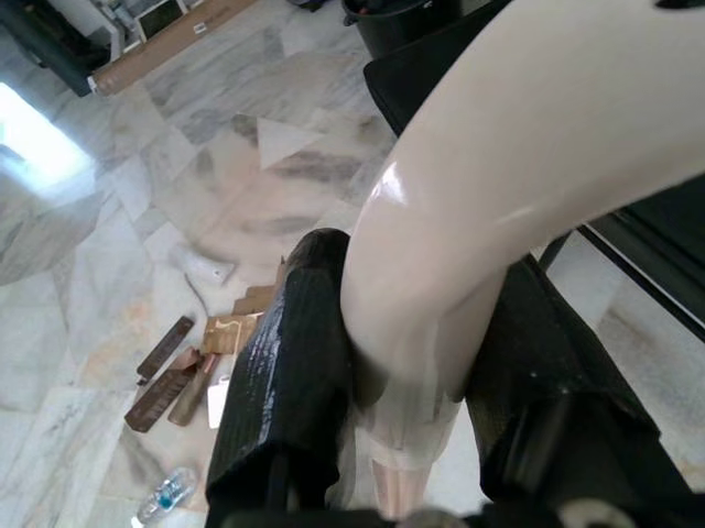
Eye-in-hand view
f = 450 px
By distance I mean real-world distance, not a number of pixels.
Question: How far is the spot at x=483, y=354 away from the spot at x=217, y=246?
Answer: ~1182mm

Question: Check whether the spot at x=665, y=114 lies at a greater depth than the spot at x=143, y=354. Answer yes or no.
Answer: no

Question: Compute the norm of the vector from the spot at x=523, y=193 to the spot at x=294, y=205.
Answer: ~1105mm

Question: Which is nearer to the camera, would you say: the spot at x=523, y=193 or the spot at x=205, y=246?
Answer: the spot at x=523, y=193

